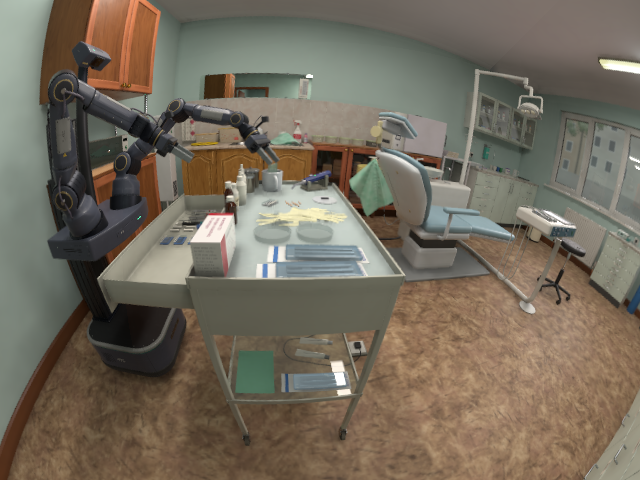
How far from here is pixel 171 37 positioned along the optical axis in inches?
74.31

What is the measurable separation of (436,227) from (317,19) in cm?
280.0

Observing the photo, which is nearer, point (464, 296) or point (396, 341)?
point (396, 341)

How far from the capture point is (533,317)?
1.49 m

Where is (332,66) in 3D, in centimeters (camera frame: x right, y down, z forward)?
(15.3, -211.8, 257.1)

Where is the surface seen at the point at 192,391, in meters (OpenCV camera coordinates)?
(-0.598, 0.710, 0.927)

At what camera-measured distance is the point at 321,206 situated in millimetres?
844

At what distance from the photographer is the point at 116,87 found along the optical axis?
0.93m

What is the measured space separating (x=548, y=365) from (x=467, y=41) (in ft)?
11.23

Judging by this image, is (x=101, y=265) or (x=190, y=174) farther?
(x=190, y=174)

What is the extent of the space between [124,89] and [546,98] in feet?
18.06

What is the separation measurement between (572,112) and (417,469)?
4842 mm

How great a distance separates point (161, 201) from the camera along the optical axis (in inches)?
98.52

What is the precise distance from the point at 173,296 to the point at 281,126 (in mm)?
2805

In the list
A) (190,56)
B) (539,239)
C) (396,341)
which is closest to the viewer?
(396,341)

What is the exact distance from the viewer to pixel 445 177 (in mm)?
3448

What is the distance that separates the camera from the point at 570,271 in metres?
2.21

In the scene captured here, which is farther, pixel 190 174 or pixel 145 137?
pixel 190 174

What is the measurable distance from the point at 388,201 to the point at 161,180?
2187mm

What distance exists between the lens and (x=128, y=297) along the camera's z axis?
453 millimetres

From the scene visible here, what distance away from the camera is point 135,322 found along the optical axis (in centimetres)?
94.0

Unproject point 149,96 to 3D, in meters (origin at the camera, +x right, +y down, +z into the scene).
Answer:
(-1.723, -1.450, 1.845)

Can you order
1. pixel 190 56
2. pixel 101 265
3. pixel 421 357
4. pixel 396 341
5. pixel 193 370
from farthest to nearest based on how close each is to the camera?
1. pixel 190 56
2. pixel 396 341
3. pixel 421 357
4. pixel 193 370
5. pixel 101 265
